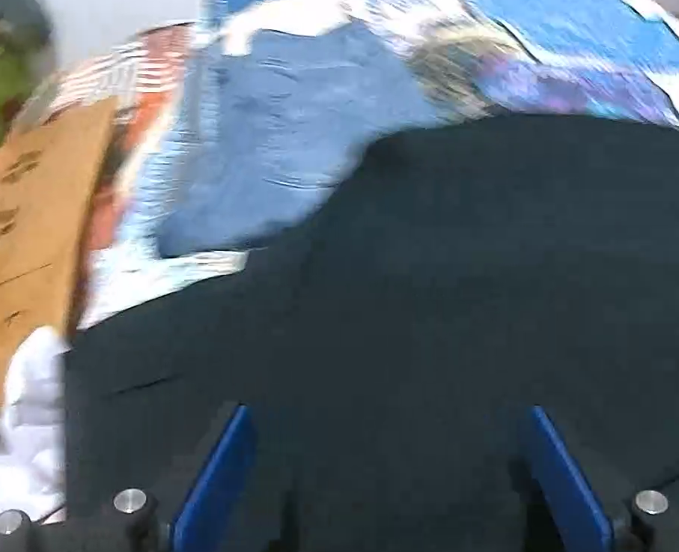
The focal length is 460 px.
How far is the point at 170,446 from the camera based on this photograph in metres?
0.199

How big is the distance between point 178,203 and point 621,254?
13.39 inches

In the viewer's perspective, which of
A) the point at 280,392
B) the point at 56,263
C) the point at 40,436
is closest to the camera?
the point at 280,392

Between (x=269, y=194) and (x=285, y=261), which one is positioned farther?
(x=269, y=194)

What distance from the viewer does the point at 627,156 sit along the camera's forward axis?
221mm

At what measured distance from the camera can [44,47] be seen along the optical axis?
4.026 feet

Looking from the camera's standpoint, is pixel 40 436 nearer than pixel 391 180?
No

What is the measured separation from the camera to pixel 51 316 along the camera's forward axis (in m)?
0.392

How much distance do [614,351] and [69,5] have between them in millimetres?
1710

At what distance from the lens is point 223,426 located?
0.109 meters

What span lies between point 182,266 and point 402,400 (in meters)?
0.211

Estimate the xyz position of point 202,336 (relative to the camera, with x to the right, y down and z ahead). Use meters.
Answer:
(-0.072, 0.031, 0.233)

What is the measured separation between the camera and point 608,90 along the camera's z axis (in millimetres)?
326

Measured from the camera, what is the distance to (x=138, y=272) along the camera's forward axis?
310 mm

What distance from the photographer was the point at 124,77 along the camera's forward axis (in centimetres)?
78.2

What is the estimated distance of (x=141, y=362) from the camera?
9.12 inches

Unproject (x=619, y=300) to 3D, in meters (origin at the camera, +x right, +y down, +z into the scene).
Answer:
(0.114, 0.009, 0.163)

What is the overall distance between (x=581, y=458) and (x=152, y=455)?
0.623ft

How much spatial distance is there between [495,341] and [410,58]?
1.277 ft

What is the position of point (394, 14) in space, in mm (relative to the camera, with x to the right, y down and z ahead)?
(66, -352, 544)

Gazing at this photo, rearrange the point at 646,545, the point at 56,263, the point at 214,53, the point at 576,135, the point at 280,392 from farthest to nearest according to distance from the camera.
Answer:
the point at 214,53 → the point at 56,263 → the point at 576,135 → the point at 280,392 → the point at 646,545

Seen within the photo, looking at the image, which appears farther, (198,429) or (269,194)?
(269,194)

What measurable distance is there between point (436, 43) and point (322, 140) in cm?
17.3
